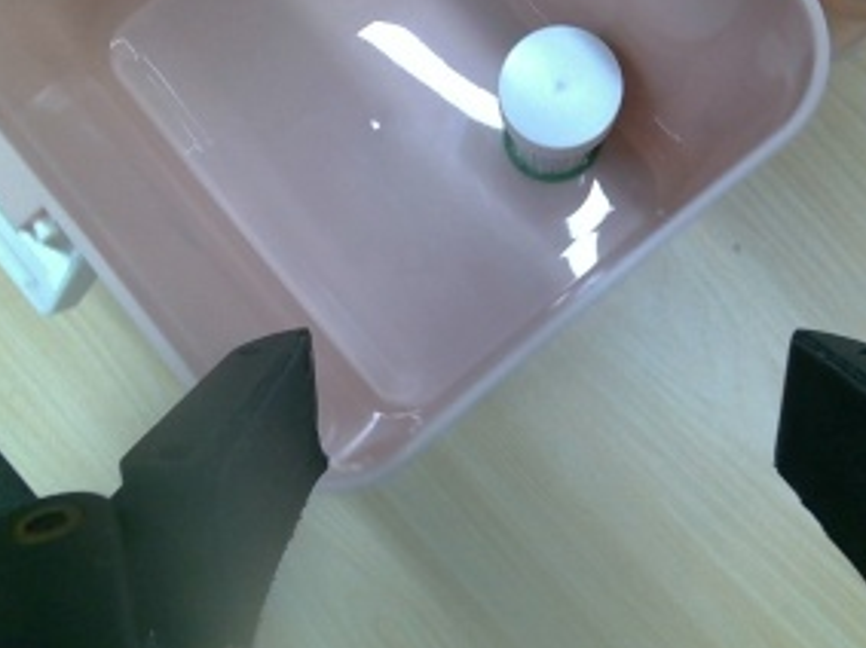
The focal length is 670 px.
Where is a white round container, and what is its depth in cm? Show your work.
Location: (558, 77)
Endpoints: (500, 102), (619, 102)
Size in the image = 619 - 500 = 119 px
Real size: about 3.8 cm
Depth = focal length * real size / size in the image = 670 * 3.8 / 119 = 21.4 cm
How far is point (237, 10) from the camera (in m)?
0.273
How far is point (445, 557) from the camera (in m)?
0.267
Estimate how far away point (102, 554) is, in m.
0.058
